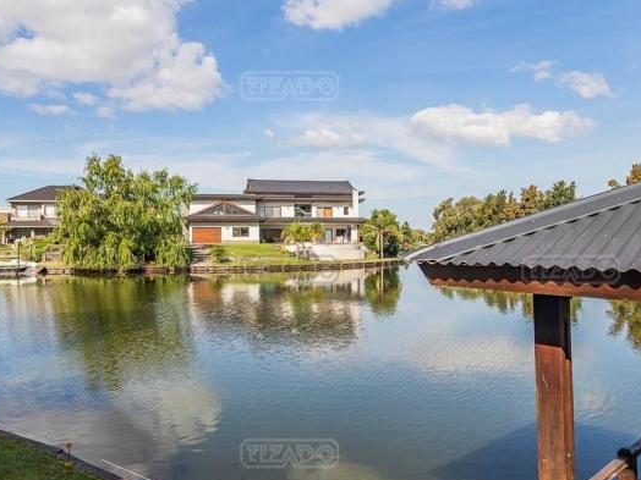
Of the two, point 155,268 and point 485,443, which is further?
point 155,268

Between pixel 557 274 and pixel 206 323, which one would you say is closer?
pixel 557 274

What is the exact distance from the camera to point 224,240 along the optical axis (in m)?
51.7

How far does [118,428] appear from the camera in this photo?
994 cm

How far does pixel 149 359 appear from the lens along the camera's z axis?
49.5ft

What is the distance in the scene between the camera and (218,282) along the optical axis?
35.7m

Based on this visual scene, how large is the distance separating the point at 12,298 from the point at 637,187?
29519 millimetres

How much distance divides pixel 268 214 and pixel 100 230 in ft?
69.6

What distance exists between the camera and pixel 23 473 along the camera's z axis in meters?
6.60

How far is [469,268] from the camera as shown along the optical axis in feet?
10.5

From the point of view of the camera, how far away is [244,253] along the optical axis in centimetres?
4700

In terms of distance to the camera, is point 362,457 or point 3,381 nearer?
point 362,457

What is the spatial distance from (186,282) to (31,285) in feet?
31.7

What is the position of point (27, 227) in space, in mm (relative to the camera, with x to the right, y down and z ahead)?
(-28847, -1148, 52042)

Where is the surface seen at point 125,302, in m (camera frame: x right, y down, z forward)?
(-9.52, 3.05, 25.81)

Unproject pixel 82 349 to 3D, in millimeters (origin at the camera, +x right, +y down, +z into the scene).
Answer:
(-7306, 3379, 16113)

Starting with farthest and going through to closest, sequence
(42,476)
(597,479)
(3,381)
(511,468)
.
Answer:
(3,381)
(511,468)
(42,476)
(597,479)

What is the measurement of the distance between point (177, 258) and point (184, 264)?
67cm

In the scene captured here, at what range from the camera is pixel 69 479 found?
21.6 ft

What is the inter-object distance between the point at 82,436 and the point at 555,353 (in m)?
9.01

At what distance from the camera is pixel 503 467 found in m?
8.42

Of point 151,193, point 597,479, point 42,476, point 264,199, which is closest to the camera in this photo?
point 597,479

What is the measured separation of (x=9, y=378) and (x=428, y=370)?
10.7 m
